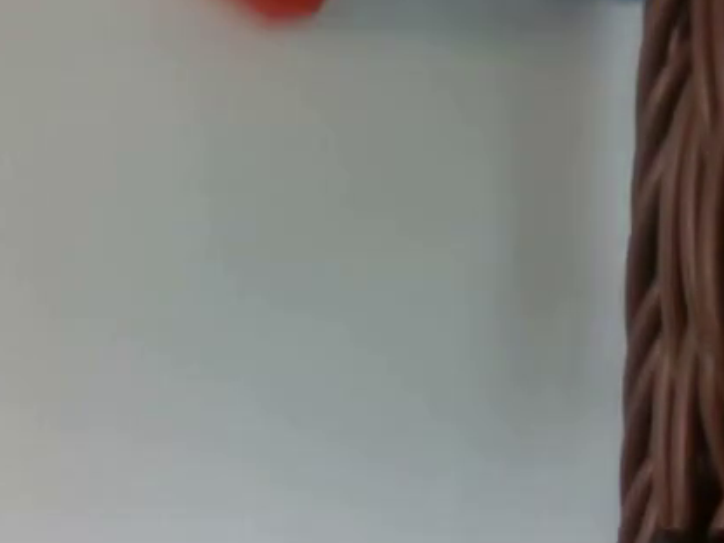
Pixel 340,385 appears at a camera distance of 30.3 cm.
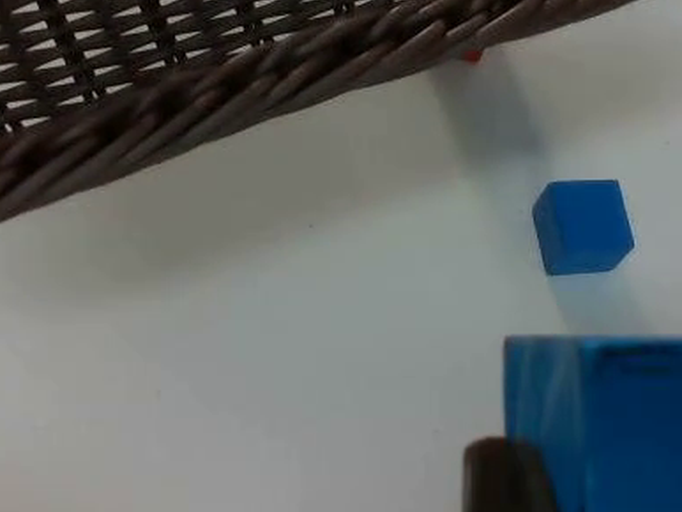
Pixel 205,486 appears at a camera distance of 38.4 cm.
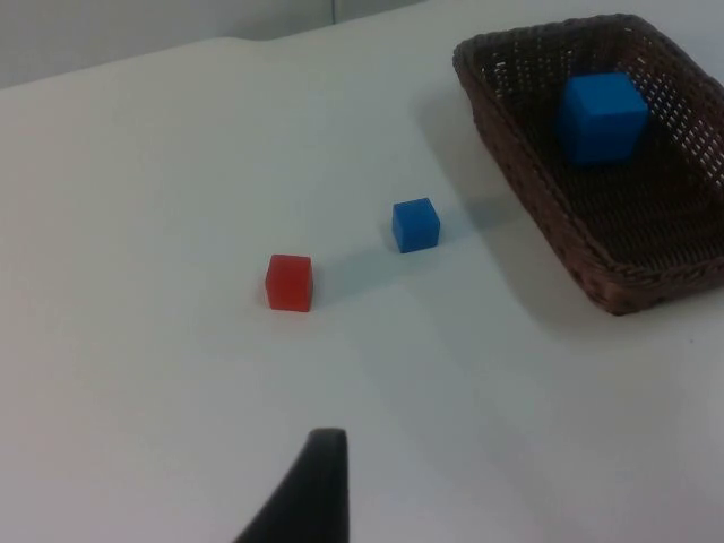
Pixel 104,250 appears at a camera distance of 53.8 cm.
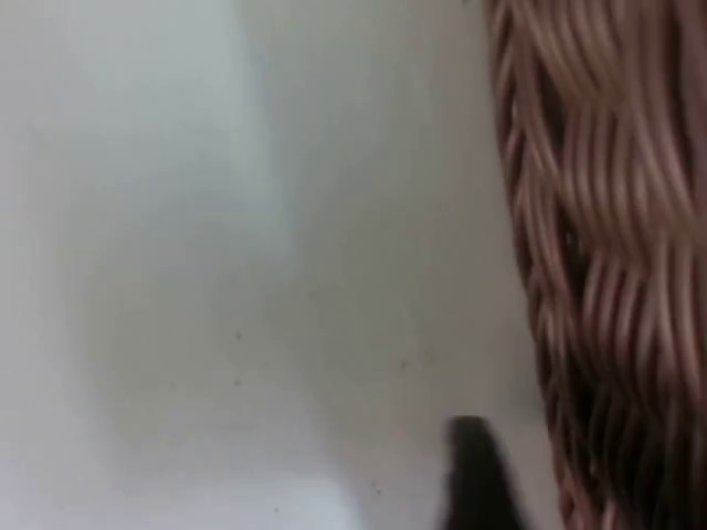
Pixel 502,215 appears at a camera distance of 13.3 cm.
